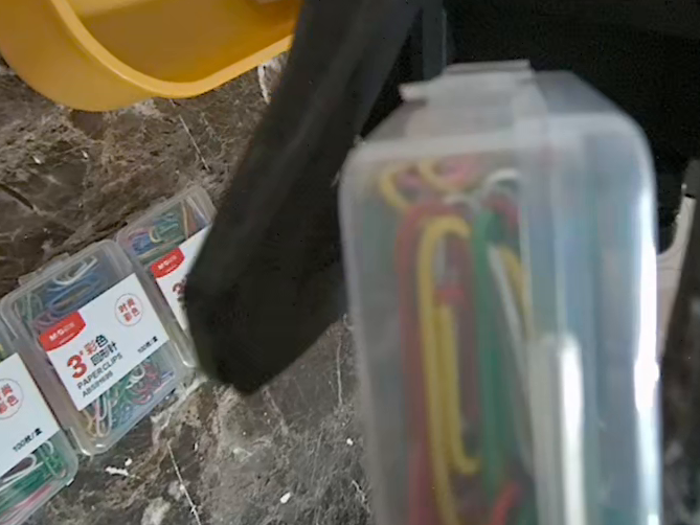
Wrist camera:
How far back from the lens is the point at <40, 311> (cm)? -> 32.2 cm
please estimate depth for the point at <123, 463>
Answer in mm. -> 364 mm
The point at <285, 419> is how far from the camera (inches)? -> 17.1 in
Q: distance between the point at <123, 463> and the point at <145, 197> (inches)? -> 4.6 in
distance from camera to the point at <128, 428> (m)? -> 0.344 m
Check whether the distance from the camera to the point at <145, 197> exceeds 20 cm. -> yes
